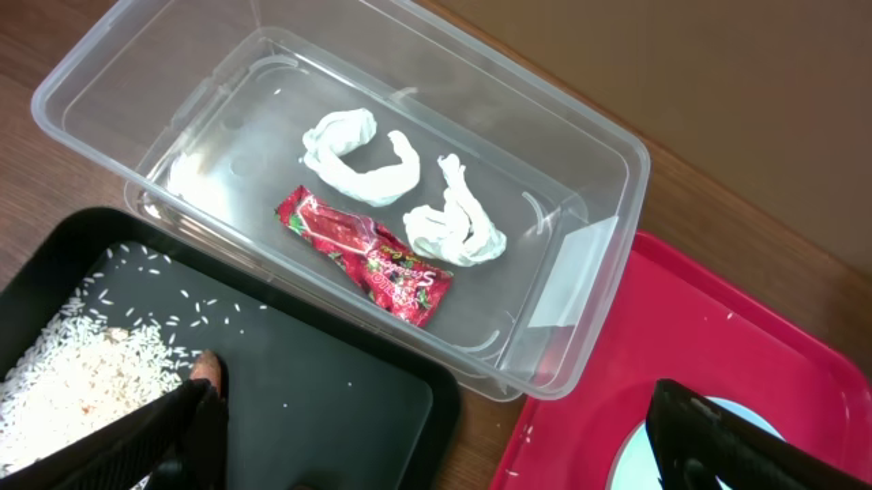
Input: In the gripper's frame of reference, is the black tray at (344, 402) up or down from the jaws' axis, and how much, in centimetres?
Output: down by 16.0 centimetres
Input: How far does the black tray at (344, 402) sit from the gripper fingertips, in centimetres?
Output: 23.2 centimetres
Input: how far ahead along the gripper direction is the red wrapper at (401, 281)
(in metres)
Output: 0.207 metres
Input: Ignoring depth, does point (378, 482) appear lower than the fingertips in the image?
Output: yes
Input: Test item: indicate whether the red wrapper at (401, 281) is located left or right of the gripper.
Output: left
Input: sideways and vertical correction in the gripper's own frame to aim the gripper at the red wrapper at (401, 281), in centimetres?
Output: left by 2.5 centimetres, down by 9.2 centimetres
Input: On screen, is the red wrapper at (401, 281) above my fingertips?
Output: yes
